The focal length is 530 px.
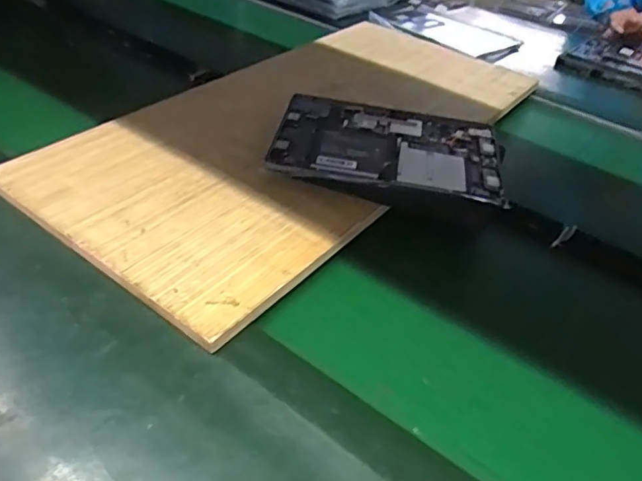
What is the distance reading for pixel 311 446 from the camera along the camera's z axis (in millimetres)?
370

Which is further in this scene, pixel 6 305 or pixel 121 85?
pixel 121 85

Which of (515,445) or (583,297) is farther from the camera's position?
(583,297)

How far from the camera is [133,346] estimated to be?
429 millimetres

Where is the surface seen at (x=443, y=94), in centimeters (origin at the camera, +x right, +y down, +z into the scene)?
(17.7, -21.0, 77.7)

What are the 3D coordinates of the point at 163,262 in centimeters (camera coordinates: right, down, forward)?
(-14.3, 2.0, 48.0)

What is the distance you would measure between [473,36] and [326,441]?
0.918 meters

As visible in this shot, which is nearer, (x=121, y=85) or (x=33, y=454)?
(x=33, y=454)

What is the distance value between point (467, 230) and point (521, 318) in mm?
120

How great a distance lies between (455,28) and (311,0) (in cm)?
29.4

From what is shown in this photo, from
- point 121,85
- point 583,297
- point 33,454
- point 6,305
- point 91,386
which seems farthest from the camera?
point 121,85

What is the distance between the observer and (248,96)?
2.307 feet

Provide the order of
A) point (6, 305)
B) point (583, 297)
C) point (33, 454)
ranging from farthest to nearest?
point (583, 297) > point (6, 305) > point (33, 454)

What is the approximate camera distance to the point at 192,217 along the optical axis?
53.1 centimetres

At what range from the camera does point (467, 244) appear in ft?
1.975

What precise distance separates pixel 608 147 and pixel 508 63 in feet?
0.799

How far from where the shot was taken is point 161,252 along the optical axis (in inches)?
19.33

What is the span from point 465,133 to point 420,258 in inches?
6.40

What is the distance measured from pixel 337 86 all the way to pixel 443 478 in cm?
58.3

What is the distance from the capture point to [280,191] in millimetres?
561

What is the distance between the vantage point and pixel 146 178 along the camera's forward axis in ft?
1.894

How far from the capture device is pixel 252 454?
0.363 metres

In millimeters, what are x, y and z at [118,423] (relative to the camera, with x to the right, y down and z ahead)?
(-148, 134, 381)
